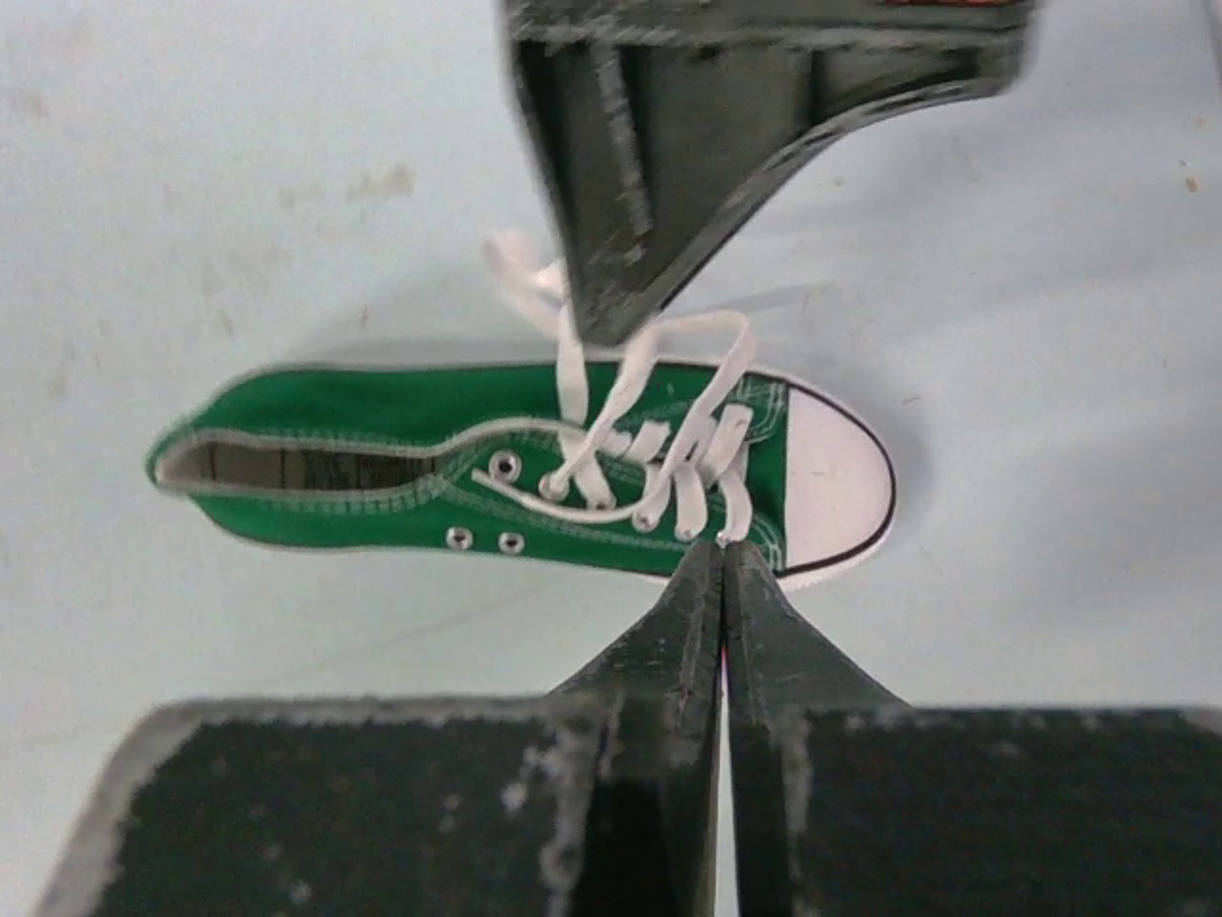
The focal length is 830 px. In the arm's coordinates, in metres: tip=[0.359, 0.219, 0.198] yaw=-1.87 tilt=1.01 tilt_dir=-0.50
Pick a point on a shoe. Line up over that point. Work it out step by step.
Shoe: pixel (472, 459)
Spot straight below the gripper: (603, 551)
Offset right in the image ≈ -0.045 m
Offset up in the image ≈ 0.029 m
Image right, in the arm's axes = (cos(yaw), sin(yaw)) = (cos(-1.87), sin(-1.87)) = (-0.295, -0.956)
Image up, in the arm's axes = (-sin(yaw), cos(yaw)) = (0.956, -0.295)
Move = offset right × image right + offset up × image up = -0.045 × (-0.295, -0.956) + 0.029 × (0.956, -0.295) = (0.041, 0.034) m
Target = tip + move = (0.359, 0.219) + (0.041, 0.034) = (0.400, 0.253) m
Distance to move = √(0.041² + 0.034²) = 0.053 m
Lined up already (within 0.02 m)? 0.053 ≥ 0.02, so no
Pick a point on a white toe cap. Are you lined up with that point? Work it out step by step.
White toe cap: pixel (839, 467)
Spot straight below the gripper: (603, 551)
Offset right in the image ≈ 0.092 m
Offset up in the image ≈ 0.031 m
Image right, in the arm's axes = (cos(yaw), sin(yaw)) = (cos(-1.87), sin(-1.87)) = (-0.295, -0.956)
Image up, in the arm's axes = (-sin(yaw), cos(yaw)) = (0.956, -0.295)
Move = offset right × image right + offset up × image up = 0.092 × (-0.295, -0.956) + 0.031 × (0.956, -0.295) = (0.002, -0.097) m
Target = tip + move = (0.359, 0.219) + (0.002, -0.097) = (0.361, 0.122) m
Distance to move = √(0.002² + (-0.097)²) = 0.097 m
Lined up (within 0.02 m)? 0.097 ≥ 0.02, so no
